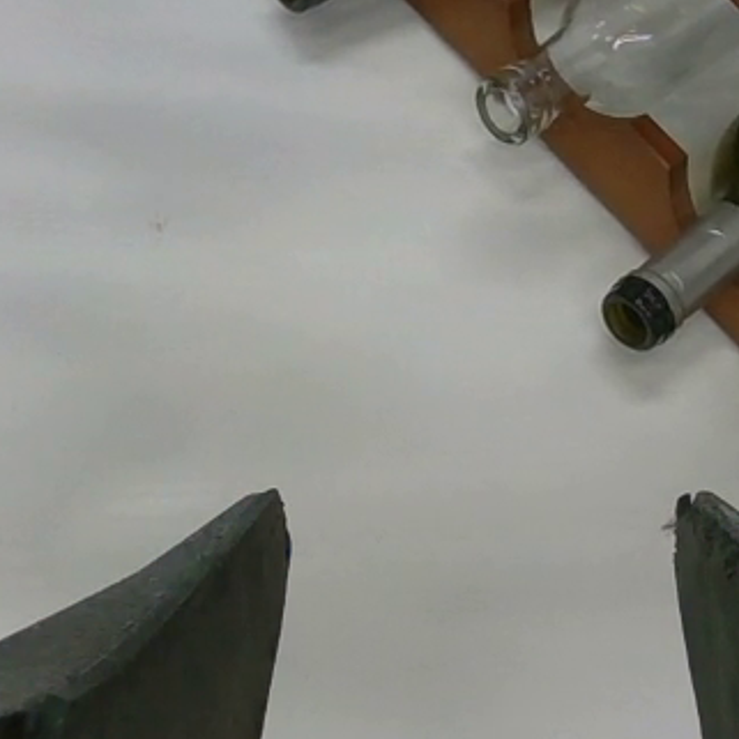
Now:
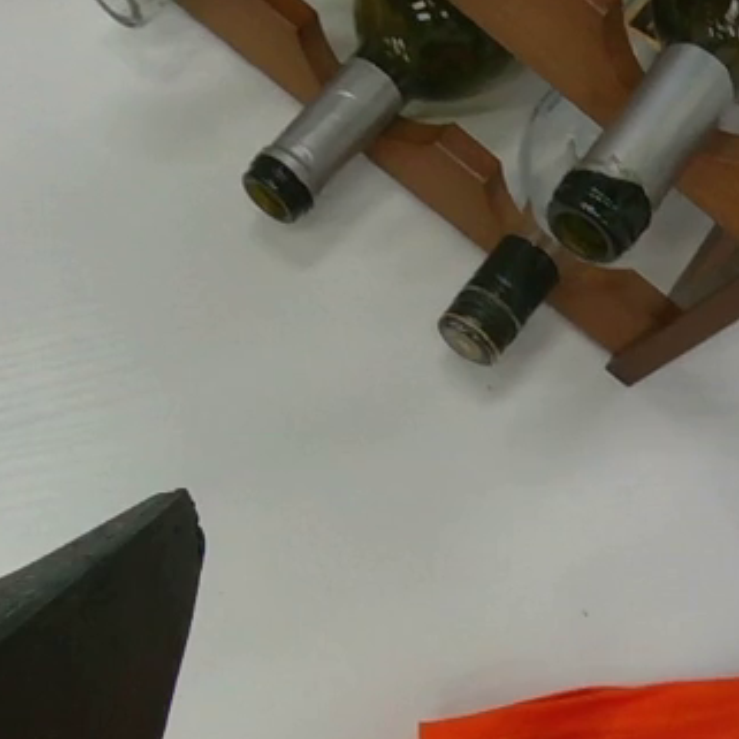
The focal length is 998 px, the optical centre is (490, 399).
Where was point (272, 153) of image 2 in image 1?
[642, 275]
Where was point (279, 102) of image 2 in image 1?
[620, 241]
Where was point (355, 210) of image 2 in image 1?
[688, 355]
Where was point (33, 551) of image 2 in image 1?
[345, 643]
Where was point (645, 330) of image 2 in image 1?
out of view
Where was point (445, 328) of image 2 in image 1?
out of view
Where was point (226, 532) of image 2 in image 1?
[539, 663]
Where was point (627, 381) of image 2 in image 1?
out of view
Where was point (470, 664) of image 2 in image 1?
out of view
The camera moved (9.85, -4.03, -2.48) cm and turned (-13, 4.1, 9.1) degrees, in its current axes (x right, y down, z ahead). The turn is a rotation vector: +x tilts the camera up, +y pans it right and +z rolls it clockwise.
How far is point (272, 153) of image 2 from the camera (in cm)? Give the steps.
Same point in image 1: (642, 275)
Lens distortion: small
With the camera's turn undone = (642, 275) rotated by (13, -4.1, -9.1) degrees = (535, 18)
Parallax in x = 535 - 272 = 263 px
Pixels from centre = 535 - 490 = 45 px
Depth = (focal length * move right - pixels from centre * move ahead) / parallax = (998 * 9.85 - 45 * (-2.48)) / 263 = (9830.3 - (-111.6)) / 263 = 9941.9 / 263 = 37.8 cm
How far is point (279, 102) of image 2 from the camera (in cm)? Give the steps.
Same point in image 1: (620, 241)
Lens distortion: small
With the camera's turn undone = (620, 241) rotated by (13, -4.1, -9.1) degrees = (507, -16)
Parallax in x = 507 - 279 = 228 px
Pixels from centre = 507 - 490 = 17 px
Depth = (focal length * move right - pixels from centre * move ahead) / parallax = (998 * 9.85 - 17 * (-2.48)) / 228 = (9830.3 - (-42.16)) / 228 = 9872.46 / 228 = 43.3 cm
